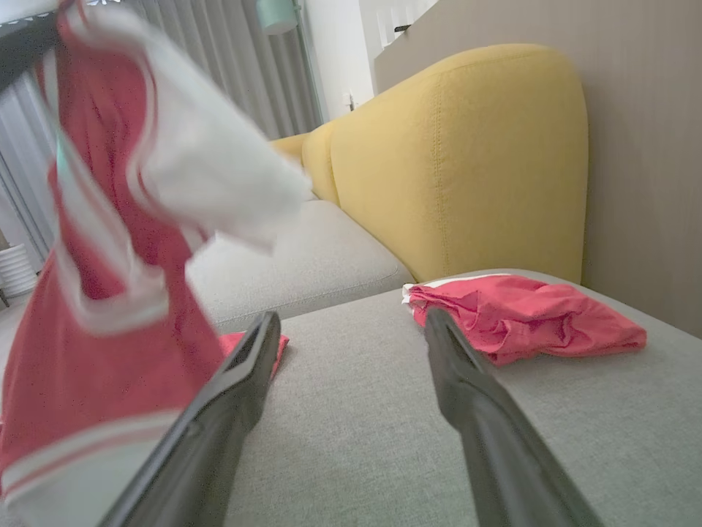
Check whether the distance from the camera to point column 526, row 132 exceeds 1 metre. Reply YES or NO.
Answer:
NO
Check whether the distance from the camera to point column 279, row 271 exceeds 0.3 metres. Reply YES or NO.
Answer:
YES
Check whether the distance from the camera to point column 299, row 296 exceeds 1 metre. Reply YES or NO.
Answer:
NO
